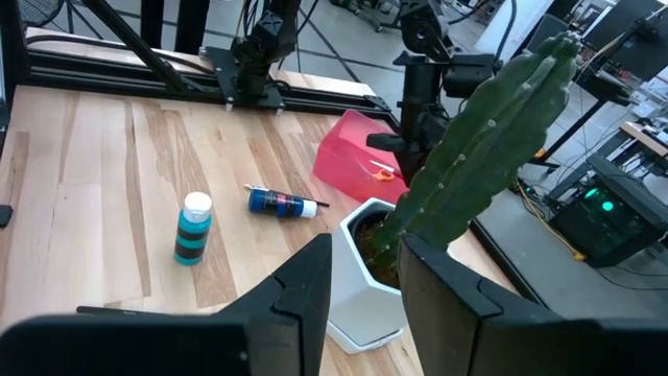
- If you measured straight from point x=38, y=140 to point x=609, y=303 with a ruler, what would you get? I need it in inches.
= 120.4
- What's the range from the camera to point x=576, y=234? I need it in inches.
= 104.3
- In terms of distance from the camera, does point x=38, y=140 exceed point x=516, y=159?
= yes
